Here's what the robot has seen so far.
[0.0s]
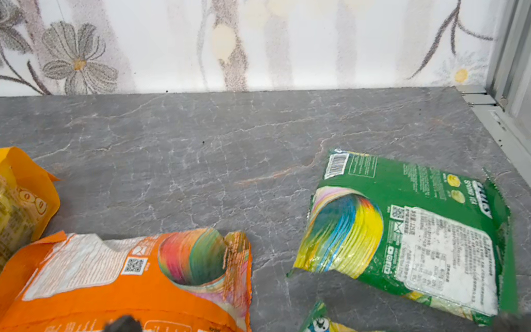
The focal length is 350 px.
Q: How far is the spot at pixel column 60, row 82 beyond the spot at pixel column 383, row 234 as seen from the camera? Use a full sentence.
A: Relative to the camera, the spot at pixel column 60, row 82 is deeper than the spot at pixel column 383, row 234 by 31.0 centimeters.
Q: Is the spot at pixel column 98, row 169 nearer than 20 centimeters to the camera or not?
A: no
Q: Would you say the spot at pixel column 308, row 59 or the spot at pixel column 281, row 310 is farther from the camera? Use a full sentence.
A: Of the pair the spot at pixel column 308, row 59 and the spot at pixel column 281, row 310, the one farther out is the spot at pixel column 308, row 59.
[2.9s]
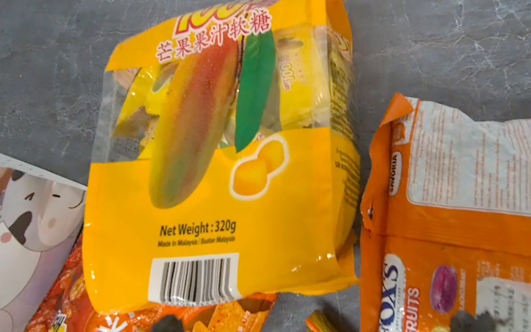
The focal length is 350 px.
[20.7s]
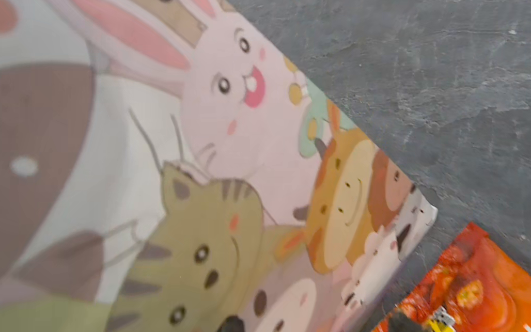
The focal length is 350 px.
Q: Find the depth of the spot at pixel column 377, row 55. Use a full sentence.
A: The distance between the lens and the spot at pixel column 377, row 55 is 32.1 centimeters.
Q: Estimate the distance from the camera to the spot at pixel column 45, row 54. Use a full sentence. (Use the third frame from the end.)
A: Seen from the camera, the spot at pixel column 45, row 54 lies at a depth of 52.1 centimeters.
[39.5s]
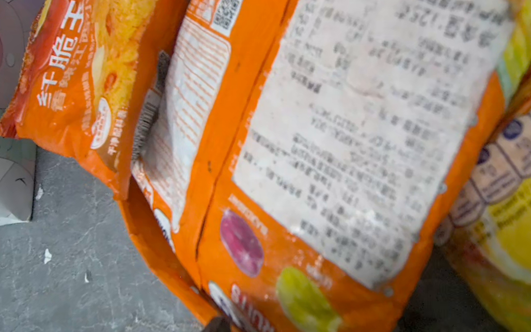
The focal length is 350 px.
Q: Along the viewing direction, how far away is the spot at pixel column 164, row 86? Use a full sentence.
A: The image puts the spot at pixel column 164, row 86 at a depth of 14.2 centimeters.
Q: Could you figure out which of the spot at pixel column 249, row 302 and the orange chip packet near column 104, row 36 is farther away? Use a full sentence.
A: Checking the spot at pixel column 249, row 302 against the orange chip packet near column 104, row 36, the farther from the camera turns out to be the orange chip packet near column 104, row 36.
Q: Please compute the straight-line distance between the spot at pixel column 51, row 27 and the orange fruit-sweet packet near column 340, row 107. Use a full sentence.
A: distance from the spot at pixel column 51, row 27 to the orange fruit-sweet packet near column 340, row 107 is roughly 18.0 centimeters
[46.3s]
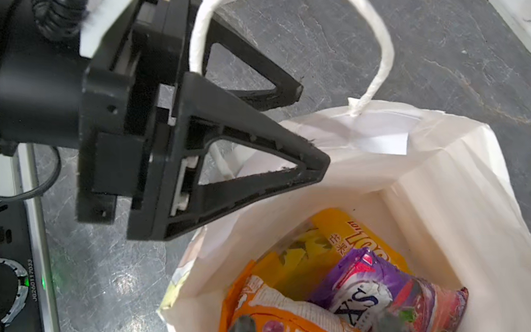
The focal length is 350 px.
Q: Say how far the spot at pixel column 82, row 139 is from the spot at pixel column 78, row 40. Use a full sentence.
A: The Euclidean distance from the spot at pixel column 82, row 139 to the spot at pixel column 78, row 40 measures 4.0 centimeters.
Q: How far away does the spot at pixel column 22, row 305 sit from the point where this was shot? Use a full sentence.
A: The distance from the camera to the spot at pixel column 22, row 305 is 42.7 centimeters.
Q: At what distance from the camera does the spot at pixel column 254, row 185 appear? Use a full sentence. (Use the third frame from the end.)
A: The distance between the lens and the spot at pixel column 254, row 185 is 11.0 centimeters.
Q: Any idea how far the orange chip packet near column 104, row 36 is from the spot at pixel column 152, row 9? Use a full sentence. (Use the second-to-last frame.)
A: Measured in 3D, the distance from the orange chip packet near column 104, row 36 to the spot at pixel column 152, row 9 is 3.1 centimeters.
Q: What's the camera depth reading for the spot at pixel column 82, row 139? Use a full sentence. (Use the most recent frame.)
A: The distance from the camera to the spot at pixel column 82, row 139 comes out to 13.0 centimeters.
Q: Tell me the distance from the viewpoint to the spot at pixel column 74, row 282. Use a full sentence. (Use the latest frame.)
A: Looking through the camera, the spot at pixel column 74, row 282 is about 44.3 centimeters away.
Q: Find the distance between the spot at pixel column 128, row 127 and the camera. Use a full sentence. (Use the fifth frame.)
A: The z-distance from the camera to the spot at pixel column 128, row 127 is 13.2 centimeters.
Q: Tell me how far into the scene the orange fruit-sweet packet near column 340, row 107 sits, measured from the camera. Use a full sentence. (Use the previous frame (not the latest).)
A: The camera is separated from the orange fruit-sweet packet near column 340, row 107 by 7.4 centimeters.
